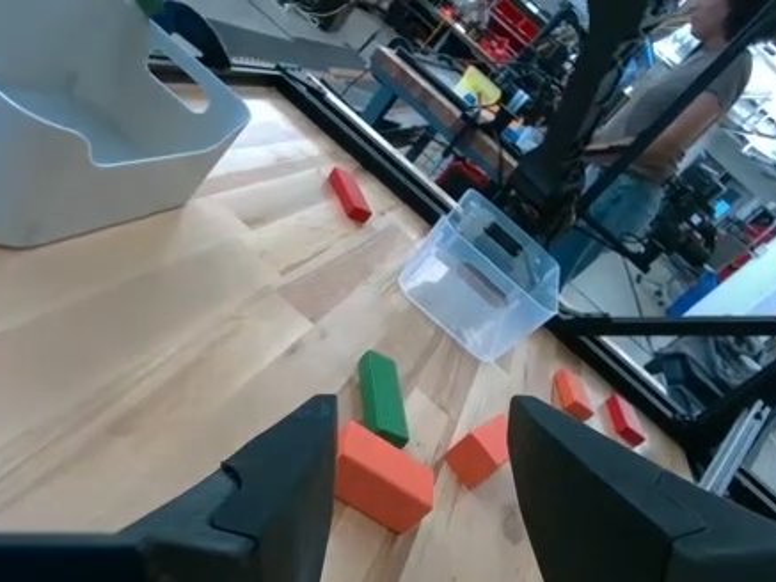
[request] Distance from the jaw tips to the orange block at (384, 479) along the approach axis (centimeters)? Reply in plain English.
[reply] The along-axis distance from the fingertips to the orange block at (384, 479) works out to 16.3 cm.
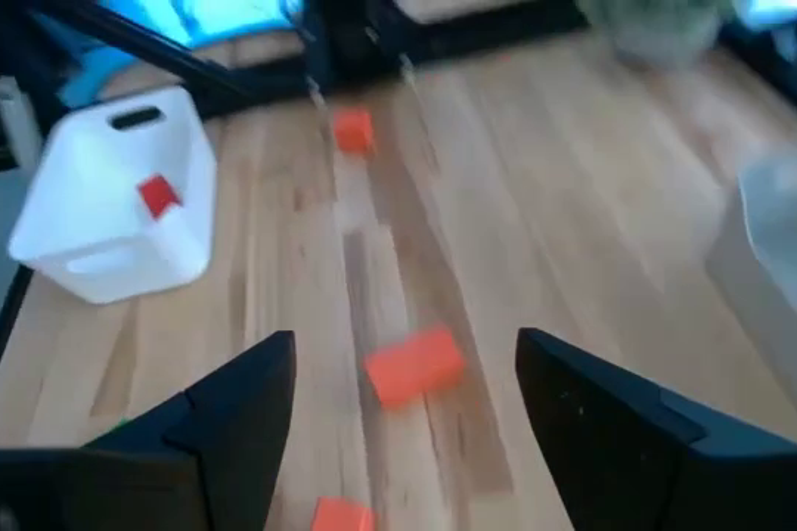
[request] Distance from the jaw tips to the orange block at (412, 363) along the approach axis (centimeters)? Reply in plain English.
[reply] The along-axis distance from the fingertips to the orange block at (412, 363) works out to 17.7 cm.
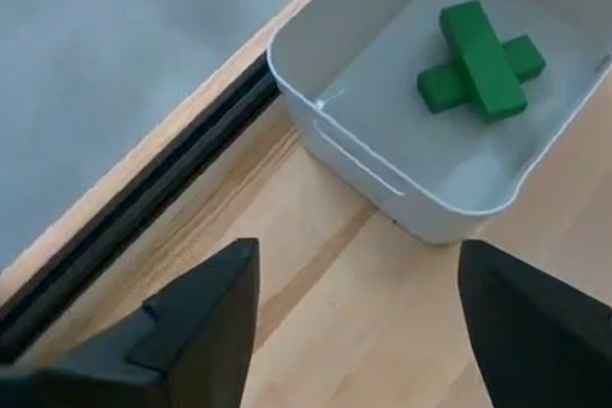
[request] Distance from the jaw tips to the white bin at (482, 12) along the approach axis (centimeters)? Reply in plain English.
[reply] The along-axis distance from the fingertips to the white bin at (482, 12) works out to 24.2 cm.
